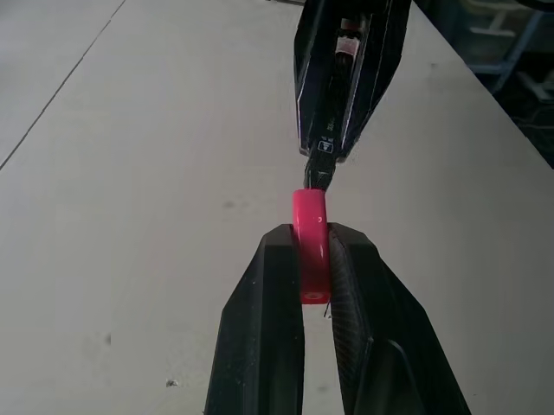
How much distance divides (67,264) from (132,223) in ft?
0.127

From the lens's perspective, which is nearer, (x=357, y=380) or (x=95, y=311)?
(x=357, y=380)

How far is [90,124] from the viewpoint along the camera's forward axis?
254 mm

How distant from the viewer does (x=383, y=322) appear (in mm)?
61

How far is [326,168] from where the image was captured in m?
0.109

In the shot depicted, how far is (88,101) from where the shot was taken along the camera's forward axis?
273 millimetres

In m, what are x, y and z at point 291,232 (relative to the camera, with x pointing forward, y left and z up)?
(0.092, -0.004, -0.006)

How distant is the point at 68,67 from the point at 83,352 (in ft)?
0.879

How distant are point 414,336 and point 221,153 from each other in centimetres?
19.9

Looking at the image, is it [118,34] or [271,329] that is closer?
[271,329]

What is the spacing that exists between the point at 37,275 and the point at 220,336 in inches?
6.21

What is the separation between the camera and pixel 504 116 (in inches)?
11.32

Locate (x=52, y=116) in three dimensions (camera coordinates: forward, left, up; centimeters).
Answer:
(25.9, 17.2, 7.1)

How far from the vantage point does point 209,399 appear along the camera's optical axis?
5.5 cm

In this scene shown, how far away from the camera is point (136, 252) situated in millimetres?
185

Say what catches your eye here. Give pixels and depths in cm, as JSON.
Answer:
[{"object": "red-pink cap", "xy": [310, 242], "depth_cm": 9.2}]

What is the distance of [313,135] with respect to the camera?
0.108 metres
